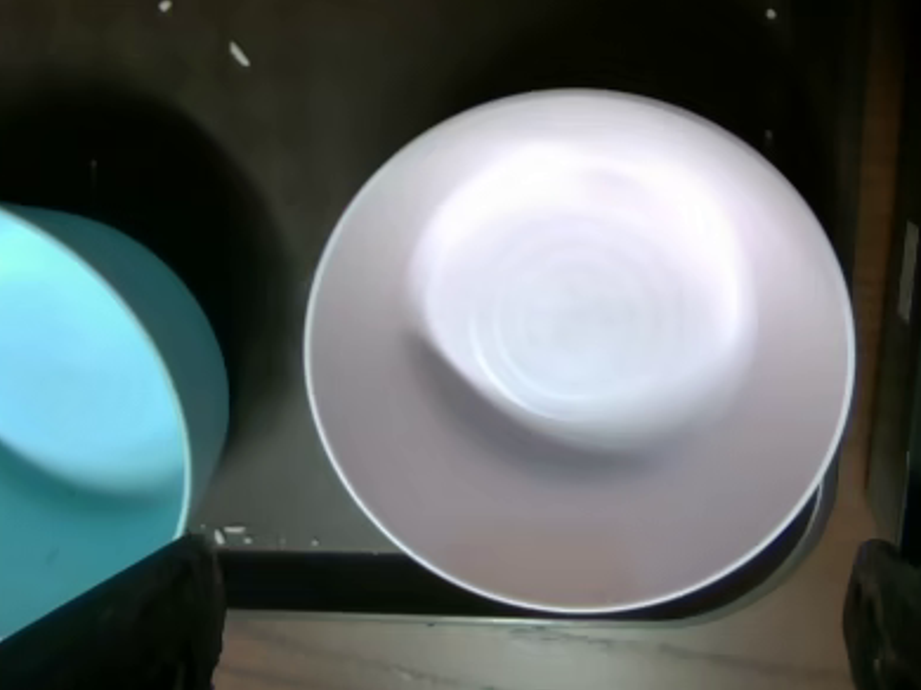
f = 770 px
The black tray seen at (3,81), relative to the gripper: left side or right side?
left
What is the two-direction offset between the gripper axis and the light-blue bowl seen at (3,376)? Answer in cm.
16.0cm left, 3.9cm down
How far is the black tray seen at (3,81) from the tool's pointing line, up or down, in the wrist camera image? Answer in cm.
4.5cm up
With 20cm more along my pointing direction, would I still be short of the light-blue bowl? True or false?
false
